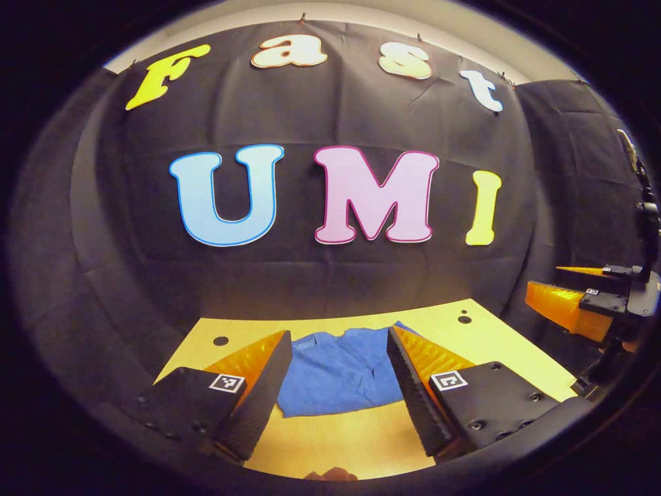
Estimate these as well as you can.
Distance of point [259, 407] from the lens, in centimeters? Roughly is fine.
7 centimeters
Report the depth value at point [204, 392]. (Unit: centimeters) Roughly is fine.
5 centimeters
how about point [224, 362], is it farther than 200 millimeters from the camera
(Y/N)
N
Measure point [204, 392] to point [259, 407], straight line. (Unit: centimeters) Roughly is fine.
3 centimeters
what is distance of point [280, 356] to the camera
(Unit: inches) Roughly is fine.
5 inches
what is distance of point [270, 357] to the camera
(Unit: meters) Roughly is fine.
0.10 meters
